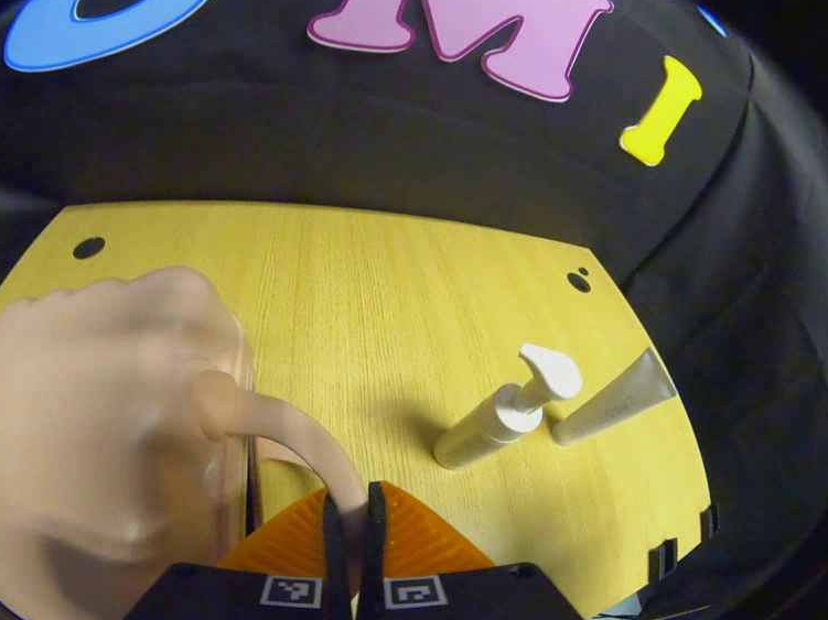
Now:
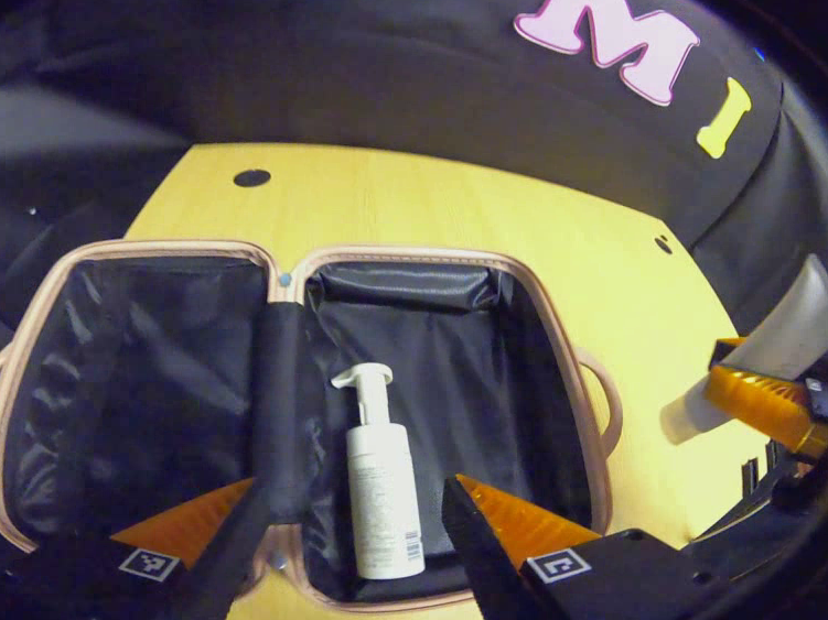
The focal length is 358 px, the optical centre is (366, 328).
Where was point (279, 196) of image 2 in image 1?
[104, 266]
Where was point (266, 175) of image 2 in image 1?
[101, 244]
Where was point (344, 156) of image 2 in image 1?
[180, 213]
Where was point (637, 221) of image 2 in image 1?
[546, 254]
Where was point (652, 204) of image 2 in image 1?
[571, 231]
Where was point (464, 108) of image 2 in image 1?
[287, 146]
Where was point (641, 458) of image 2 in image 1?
hidden
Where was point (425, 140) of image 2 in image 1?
[257, 187]
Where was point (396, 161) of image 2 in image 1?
[231, 213]
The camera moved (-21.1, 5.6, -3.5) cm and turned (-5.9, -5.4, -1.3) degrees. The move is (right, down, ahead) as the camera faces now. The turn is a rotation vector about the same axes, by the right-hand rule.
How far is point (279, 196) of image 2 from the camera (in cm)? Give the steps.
Same point in image 1: (104, 266)
Lens distortion: too large to triangulate
Depth by eye ≈ 45.9 cm
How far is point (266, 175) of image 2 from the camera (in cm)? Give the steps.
Same point in image 1: (101, 244)
Lens distortion: too large to triangulate
Depth by eye ≈ 48.1 cm
